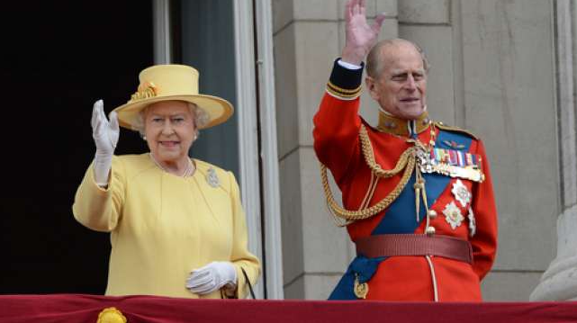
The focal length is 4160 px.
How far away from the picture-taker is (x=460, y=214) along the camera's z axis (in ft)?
53.5

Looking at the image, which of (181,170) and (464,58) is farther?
(464,58)

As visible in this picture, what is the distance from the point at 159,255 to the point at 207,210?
47 centimetres

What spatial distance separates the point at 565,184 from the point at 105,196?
361 centimetres

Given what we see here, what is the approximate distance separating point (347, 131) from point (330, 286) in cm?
409

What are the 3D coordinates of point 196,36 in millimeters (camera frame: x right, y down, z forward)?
(-469, -640, 21266)

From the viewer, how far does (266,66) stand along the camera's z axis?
67.7 feet

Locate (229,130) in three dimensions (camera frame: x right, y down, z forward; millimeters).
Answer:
(-294, -156, 20609)

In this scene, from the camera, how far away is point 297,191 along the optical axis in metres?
20.2

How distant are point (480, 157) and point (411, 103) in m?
0.60

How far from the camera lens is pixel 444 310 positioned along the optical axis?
48.1 ft

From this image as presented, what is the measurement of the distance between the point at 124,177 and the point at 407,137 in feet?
4.14

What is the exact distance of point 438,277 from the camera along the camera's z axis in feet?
52.0

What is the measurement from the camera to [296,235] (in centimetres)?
2017

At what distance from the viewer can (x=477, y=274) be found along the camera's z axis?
1661 cm

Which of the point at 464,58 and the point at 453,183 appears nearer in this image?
the point at 453,183

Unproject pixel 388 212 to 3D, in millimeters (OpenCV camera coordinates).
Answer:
(388, 199, 16140)

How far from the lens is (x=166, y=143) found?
16.0m

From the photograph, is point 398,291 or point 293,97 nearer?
point 398,291

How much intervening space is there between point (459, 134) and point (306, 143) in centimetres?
351

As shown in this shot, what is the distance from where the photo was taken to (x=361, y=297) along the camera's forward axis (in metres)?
15.9
